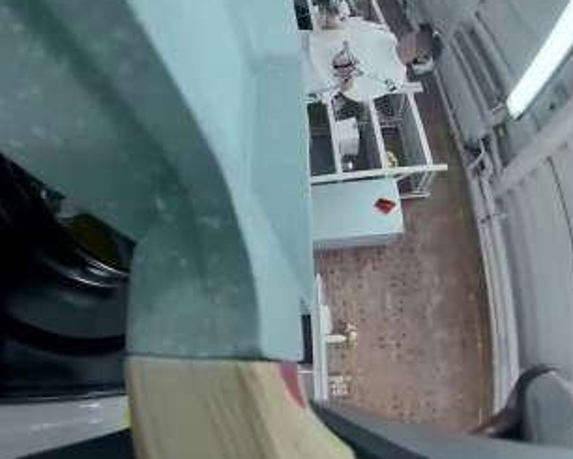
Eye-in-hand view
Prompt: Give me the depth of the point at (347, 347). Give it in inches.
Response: 104.2 in.

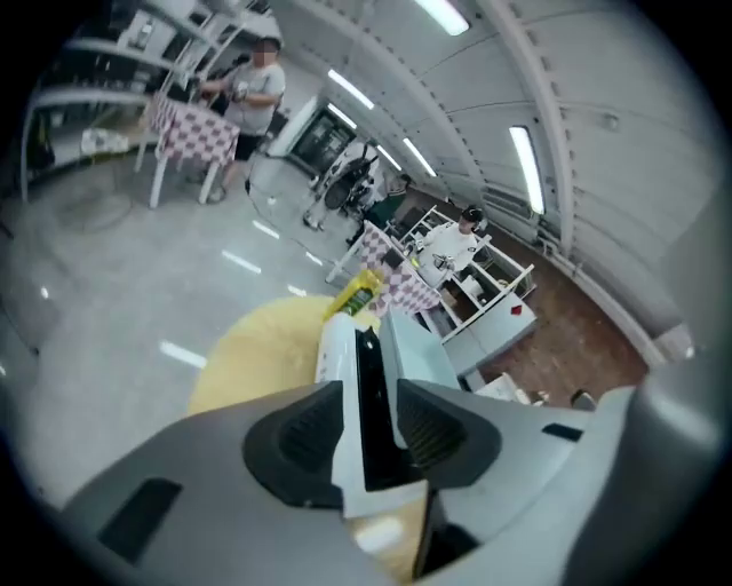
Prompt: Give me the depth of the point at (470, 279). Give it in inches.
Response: 104.8 in.

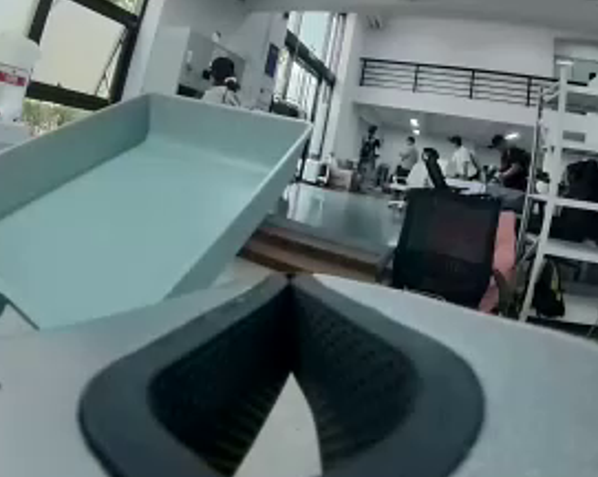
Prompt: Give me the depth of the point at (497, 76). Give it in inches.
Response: 204.8 in.

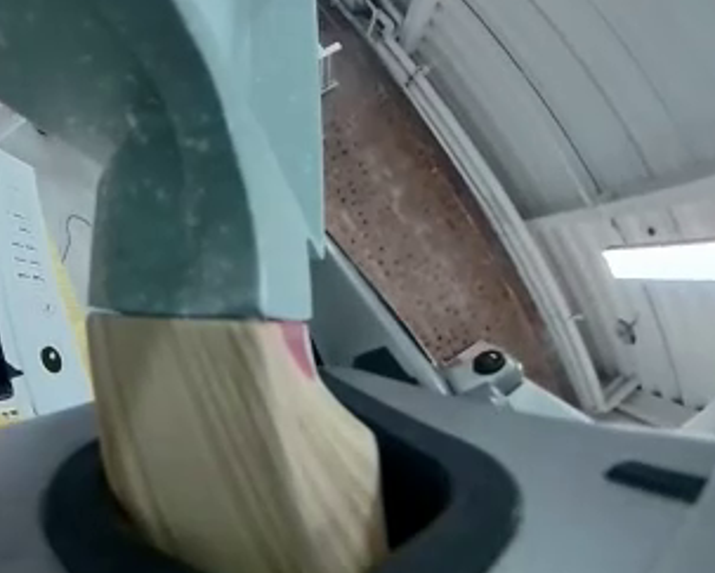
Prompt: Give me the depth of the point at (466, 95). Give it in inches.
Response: 114.5 in.

